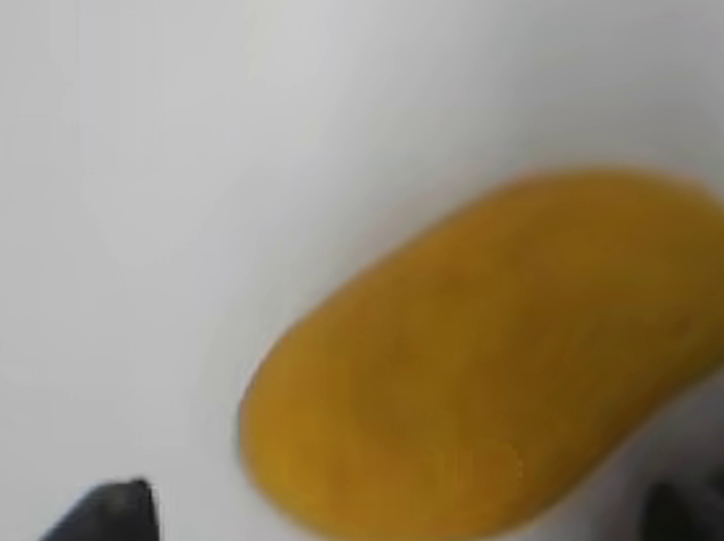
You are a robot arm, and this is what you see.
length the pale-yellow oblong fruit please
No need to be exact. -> 11 cm
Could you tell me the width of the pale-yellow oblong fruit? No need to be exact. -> 6 cm
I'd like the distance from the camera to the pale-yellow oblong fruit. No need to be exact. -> 27 cm
